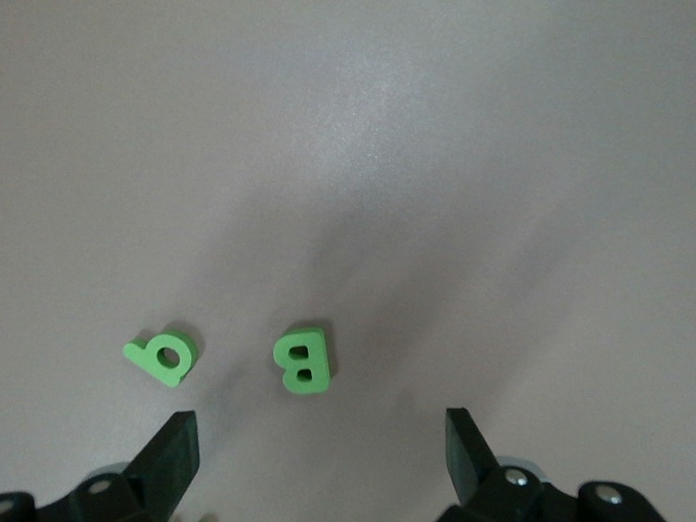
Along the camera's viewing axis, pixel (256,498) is 9 in out.
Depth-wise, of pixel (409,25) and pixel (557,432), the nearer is pixel (409,25).
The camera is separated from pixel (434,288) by 8 in.
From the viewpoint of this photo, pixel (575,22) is 7 in away.
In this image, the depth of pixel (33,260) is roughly 8 in.
